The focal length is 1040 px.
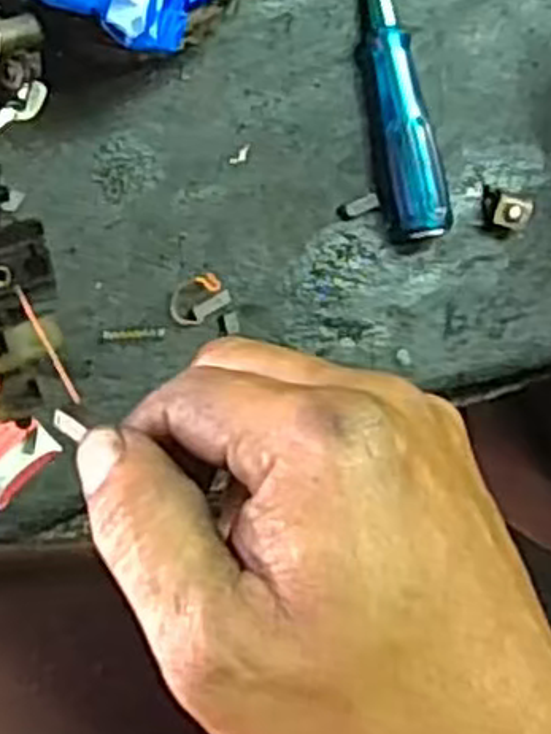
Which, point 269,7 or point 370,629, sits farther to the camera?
point 269,7

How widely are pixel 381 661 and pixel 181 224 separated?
326 millimetres

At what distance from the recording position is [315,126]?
0.521 meters

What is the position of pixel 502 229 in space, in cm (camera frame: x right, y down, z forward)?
(11.7, -7.3, 54.5)

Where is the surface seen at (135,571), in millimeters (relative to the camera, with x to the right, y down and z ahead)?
(-31, 44, 233)

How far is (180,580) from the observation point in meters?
0.228

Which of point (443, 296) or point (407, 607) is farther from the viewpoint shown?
point (443, 296)

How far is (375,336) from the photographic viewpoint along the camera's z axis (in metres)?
0.536

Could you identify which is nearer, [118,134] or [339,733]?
[339,733]

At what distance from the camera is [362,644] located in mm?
221

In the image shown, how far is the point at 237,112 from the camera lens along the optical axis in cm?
51.2

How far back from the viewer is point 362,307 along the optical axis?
1.753 feet

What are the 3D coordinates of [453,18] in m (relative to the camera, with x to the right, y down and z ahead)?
(0.092, -0.181, 0.527)

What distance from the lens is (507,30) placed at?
0.536 m

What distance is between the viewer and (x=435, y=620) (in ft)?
0.744

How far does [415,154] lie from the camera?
0.507m

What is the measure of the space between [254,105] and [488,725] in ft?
1.162

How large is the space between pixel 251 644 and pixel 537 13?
42.1 cm

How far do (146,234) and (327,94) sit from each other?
11.6 cm

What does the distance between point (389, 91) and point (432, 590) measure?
0.338m

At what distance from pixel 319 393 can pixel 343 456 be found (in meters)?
0.017
